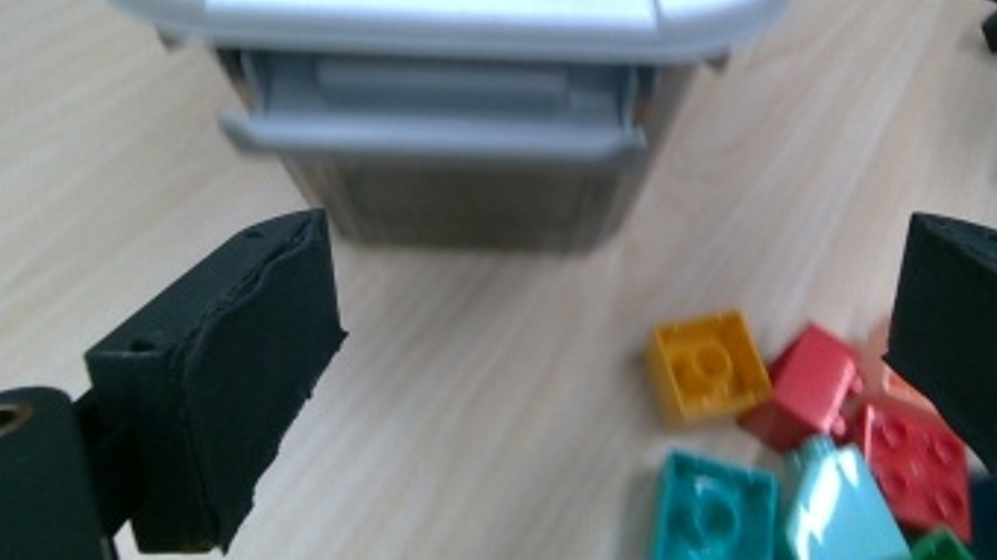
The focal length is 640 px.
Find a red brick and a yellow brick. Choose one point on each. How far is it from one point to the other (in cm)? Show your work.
Red brick: pixel (816, 385), depth: about 19.7 cm
Yellow brick: pixel (705, 362), depth: about 21.3 cm
Gap in the image plane: about 3.1 cm
Depth gap = 21.3 - 19.7 = 1.6 cm
Distance = sqrt(gap in the image plane^2 + depth gap^2) = sqrt(3.1^2 + 1.6^2) = 3.5 cm
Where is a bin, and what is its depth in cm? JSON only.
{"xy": [435, 4], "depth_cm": 13.4}
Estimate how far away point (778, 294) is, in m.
0.25
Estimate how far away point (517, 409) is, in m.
0.22
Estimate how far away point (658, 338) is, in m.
0.21
